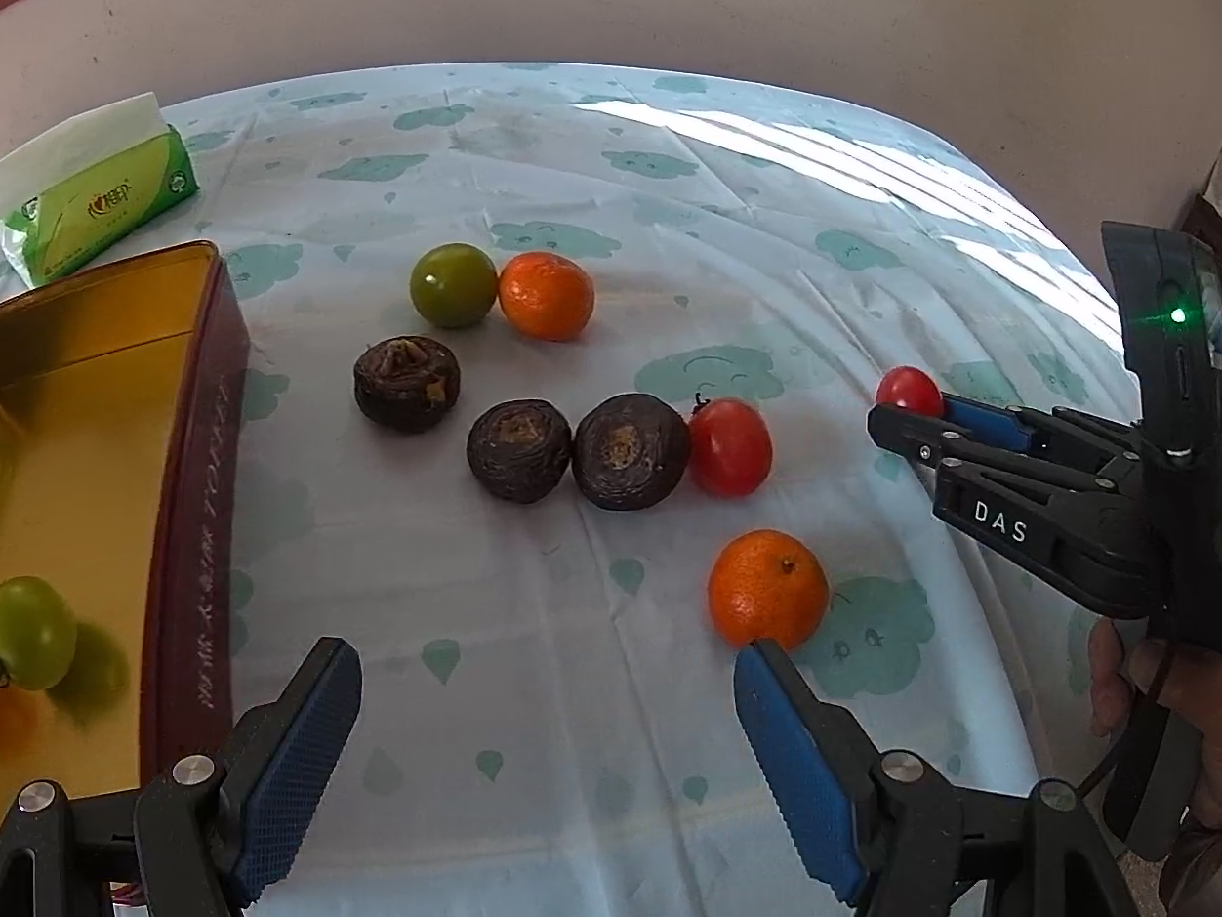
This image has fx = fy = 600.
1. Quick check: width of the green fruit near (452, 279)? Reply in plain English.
Around 3.6 centimeters, I'd say.
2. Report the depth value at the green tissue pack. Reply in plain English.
Depth: 25.8 centimeters.
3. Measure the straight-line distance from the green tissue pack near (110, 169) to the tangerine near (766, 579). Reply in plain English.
The distance is about 40.9 centimeters.
